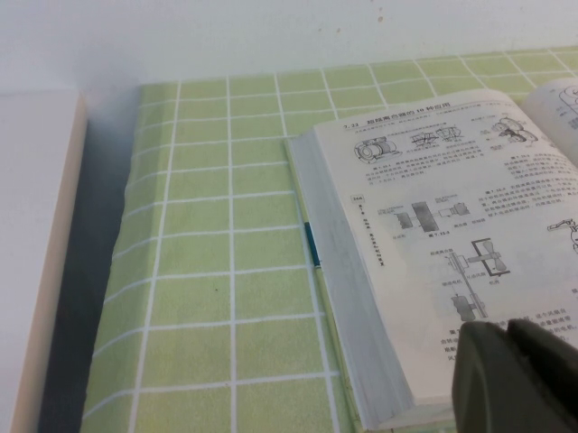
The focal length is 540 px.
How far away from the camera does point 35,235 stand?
0.404m

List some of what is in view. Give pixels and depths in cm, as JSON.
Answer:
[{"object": "book", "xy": [433, 234], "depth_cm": 33.8}]

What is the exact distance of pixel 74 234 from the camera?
0.706 meters

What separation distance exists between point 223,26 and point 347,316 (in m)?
0.364

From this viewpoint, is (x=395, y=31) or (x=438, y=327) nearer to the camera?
(x=438, y=327)

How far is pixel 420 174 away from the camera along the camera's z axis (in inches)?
15.32

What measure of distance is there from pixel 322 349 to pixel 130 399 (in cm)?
10.4

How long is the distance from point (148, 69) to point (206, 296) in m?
0.326

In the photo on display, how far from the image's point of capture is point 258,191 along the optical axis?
1.384ft

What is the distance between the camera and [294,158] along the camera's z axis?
453 millimetres

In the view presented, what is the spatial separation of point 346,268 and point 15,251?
0.776 feet

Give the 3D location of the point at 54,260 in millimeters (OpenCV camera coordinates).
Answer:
(-170, 27, 403)

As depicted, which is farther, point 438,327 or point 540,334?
point 438,327

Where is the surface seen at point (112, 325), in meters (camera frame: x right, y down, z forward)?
(-0.104, 0.061, 0.327)

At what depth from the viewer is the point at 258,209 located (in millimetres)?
404

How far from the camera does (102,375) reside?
301 millimetres

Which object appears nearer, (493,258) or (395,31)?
(493,258)

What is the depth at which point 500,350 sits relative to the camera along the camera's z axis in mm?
95
